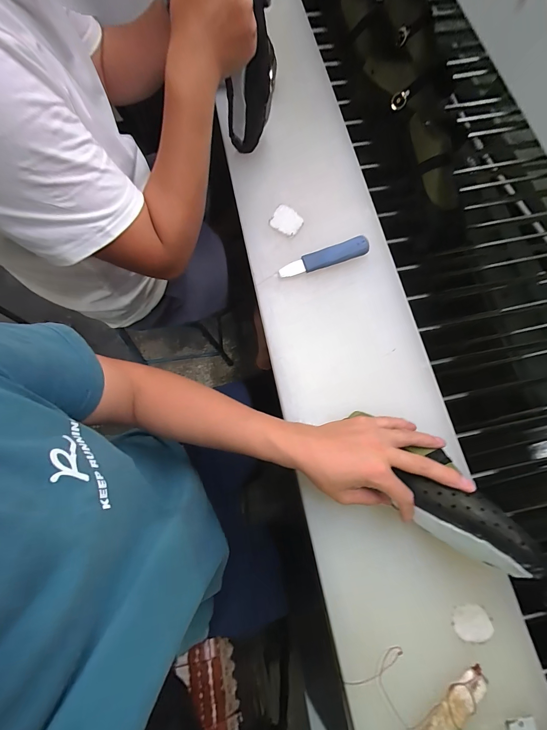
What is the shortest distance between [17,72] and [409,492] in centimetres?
54.8

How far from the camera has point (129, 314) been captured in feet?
2.133

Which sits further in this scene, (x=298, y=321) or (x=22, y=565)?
(x=298, y=321)

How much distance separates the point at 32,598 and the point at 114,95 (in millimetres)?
787

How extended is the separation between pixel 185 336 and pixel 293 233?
838mm

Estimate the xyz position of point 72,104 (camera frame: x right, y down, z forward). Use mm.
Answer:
(-214, -277, 333)

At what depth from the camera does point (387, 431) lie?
38.7cm

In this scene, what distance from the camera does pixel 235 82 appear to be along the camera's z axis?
43.3cm

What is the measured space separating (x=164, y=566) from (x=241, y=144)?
0.637 meters

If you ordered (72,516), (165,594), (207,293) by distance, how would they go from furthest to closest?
1. (207,293)
2. (165,594)
3. (72,516)

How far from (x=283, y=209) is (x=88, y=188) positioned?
0.310 metres

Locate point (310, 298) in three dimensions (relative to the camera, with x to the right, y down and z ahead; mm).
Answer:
(60, -107, 508)

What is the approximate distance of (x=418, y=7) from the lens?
0.636 m

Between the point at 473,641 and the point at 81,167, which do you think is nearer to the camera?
the point at 81,167

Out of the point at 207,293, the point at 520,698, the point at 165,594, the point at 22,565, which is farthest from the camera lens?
the point at 207,293

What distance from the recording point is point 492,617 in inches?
15.35

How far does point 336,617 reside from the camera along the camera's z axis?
388 millimetres

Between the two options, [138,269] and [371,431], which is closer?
[371,431]

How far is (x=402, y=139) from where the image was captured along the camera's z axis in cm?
67.2

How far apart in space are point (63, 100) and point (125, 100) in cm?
36.6

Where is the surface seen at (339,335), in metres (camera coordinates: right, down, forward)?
(0.104, -0.046, 0.492)

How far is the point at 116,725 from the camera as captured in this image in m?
0.178

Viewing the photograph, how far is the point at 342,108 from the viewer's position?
0.696 metres
